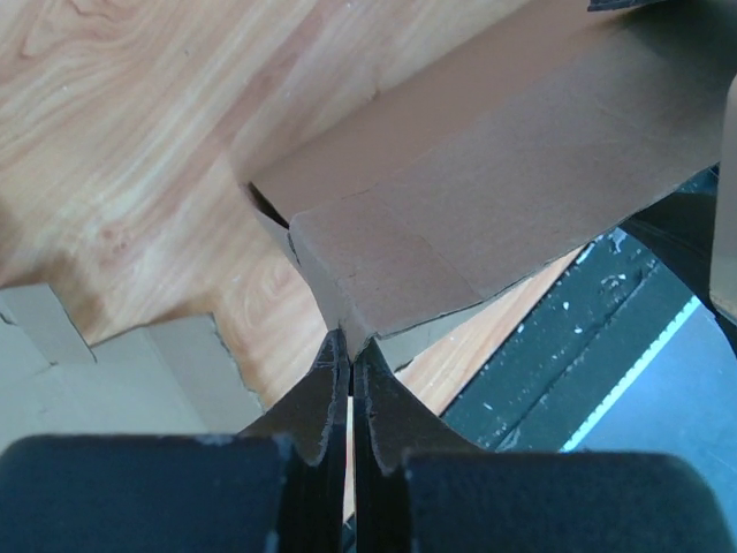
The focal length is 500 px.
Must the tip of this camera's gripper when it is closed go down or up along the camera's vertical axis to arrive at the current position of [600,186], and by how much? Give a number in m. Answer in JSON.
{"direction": "up", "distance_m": 0.045}

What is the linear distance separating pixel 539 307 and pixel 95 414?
0.343 metres

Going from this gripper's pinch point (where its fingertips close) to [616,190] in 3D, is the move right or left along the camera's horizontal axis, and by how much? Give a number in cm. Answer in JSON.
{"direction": "right", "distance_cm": 7.5}

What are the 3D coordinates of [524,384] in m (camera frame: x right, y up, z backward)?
(0.132, -0.091, -0.422)

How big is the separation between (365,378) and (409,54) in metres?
0.289

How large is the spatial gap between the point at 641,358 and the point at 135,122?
44.6cm

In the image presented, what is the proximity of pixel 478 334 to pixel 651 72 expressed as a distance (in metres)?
0.265

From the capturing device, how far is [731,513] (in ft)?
1.729

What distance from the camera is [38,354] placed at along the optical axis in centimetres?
31.4

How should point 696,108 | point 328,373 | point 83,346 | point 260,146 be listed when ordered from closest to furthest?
point 328,373, point 696,108, point 83,346, point 260,146

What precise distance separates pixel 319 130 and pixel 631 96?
0.703 feet

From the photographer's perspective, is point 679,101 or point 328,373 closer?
point 328,373

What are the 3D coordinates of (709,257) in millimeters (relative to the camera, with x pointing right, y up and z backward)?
(109, 6, -161)

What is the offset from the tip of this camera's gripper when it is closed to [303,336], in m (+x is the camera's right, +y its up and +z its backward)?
(-0.043, -0.025, -0.214)

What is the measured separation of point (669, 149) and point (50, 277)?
13.12 inches

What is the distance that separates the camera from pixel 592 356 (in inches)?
16.91

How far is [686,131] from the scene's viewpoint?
147 millimetres

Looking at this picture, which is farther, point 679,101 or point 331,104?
point 331,104

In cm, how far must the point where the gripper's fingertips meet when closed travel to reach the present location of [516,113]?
8.9

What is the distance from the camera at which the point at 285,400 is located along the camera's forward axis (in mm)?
92

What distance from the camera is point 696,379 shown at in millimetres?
470

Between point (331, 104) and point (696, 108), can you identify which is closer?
point (696, 108)

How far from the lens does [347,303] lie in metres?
0.131

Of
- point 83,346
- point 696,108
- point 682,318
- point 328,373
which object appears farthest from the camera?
point 682,318

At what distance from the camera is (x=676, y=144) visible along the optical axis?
0.480 ft

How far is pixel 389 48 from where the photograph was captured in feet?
1.089

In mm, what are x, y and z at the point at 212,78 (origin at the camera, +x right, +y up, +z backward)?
(-97, 123, -307)
